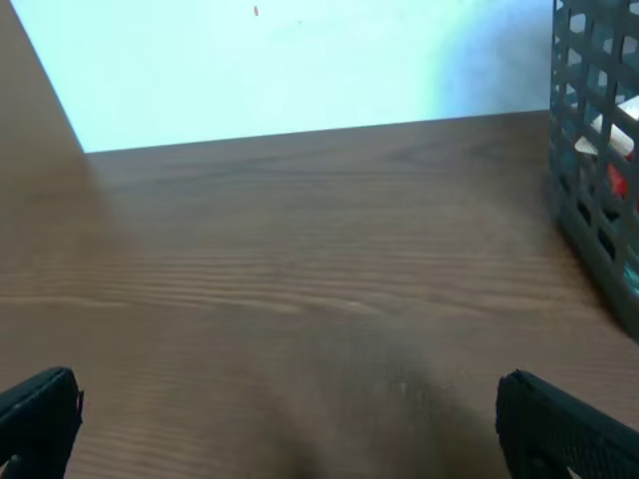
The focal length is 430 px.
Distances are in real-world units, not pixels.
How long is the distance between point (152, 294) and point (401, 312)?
0.221m

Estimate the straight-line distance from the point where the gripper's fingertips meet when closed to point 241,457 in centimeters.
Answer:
19.0

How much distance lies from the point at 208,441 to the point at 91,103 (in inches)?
23.45

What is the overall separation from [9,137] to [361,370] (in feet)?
1.921

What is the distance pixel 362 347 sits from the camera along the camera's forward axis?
0.308 meters

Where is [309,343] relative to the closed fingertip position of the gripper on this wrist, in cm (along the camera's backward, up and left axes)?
(-22.1, -4.2, 0.0)

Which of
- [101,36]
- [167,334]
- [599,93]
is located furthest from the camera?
[101,36]

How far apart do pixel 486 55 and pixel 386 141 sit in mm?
156

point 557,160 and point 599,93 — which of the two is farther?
point 557,160

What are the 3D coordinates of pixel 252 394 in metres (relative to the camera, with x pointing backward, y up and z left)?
(-0.288, -0.104, 0.046)

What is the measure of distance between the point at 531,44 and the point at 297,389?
49.0 cm

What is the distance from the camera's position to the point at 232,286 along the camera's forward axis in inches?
14.93

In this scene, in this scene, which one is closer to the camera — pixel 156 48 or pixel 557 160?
pixel 557 160

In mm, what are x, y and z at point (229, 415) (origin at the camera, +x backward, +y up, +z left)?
(-277, -115, 59)

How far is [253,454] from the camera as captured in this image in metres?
0.254

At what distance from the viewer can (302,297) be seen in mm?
357

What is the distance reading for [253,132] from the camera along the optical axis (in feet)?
2.132

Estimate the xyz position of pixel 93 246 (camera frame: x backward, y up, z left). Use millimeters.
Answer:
(-466, -8, 254)

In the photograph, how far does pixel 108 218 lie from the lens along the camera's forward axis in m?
0.513

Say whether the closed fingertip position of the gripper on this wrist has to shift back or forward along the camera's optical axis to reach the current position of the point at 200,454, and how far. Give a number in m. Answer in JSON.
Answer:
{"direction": "forward", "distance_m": 0.163}

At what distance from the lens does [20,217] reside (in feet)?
1.817

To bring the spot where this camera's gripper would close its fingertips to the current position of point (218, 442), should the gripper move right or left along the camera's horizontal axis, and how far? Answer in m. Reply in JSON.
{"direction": "left", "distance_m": 0.054}

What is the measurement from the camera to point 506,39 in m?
0.531

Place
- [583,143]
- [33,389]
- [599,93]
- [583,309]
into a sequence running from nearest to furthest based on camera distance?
[33,389]
[599,93]
[583,143]
[583,309]

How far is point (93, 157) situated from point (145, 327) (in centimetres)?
45.6

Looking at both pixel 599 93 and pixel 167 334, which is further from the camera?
pixel 167 334

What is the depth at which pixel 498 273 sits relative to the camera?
1.146ft
